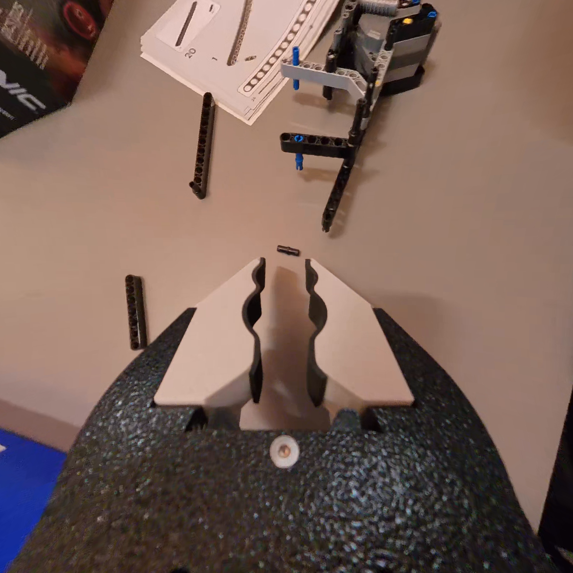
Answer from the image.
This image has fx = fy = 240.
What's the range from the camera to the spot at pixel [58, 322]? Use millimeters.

183

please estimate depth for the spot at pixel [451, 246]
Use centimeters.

16.8

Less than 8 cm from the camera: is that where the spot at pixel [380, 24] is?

Nope

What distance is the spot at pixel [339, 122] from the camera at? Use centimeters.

18.8

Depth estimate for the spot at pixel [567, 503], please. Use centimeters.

16.9

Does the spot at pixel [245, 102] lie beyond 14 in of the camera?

Nope

